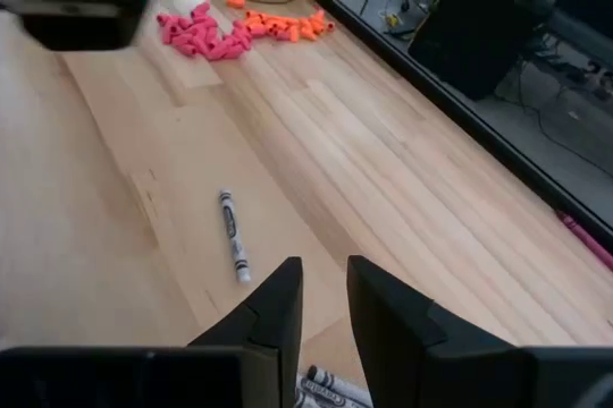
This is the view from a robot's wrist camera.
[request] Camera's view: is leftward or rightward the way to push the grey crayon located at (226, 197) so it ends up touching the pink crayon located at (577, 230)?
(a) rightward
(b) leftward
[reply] a
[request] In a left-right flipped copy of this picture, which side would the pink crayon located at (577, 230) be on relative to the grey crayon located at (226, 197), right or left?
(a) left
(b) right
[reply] a
